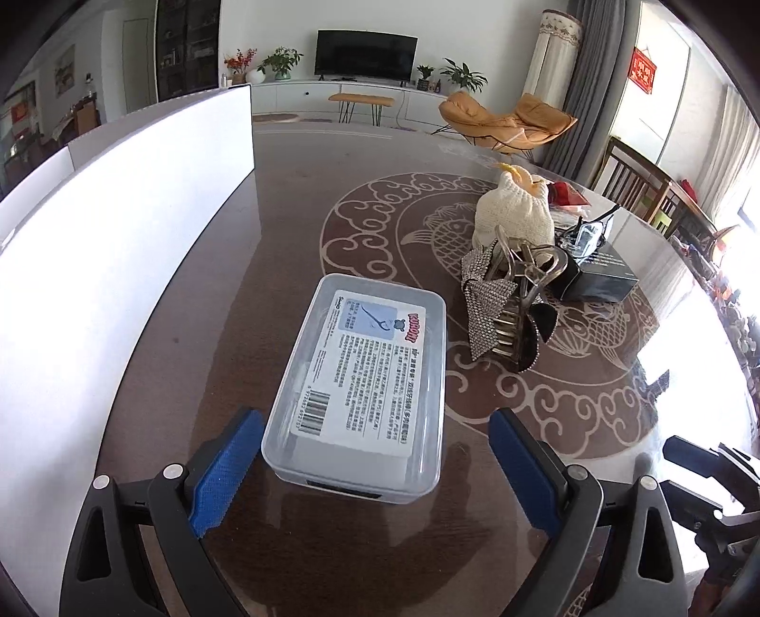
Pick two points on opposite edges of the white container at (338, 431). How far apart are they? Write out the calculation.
Real size ~ 5.5 cm
Edges: (285, 372), (443, 403)
Size in the image = sqrt((443 - 285)**2 + (403 - 372)**2) = 161 px
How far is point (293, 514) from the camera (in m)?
0.094
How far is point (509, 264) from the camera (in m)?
0.129
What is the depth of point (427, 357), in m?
0.106
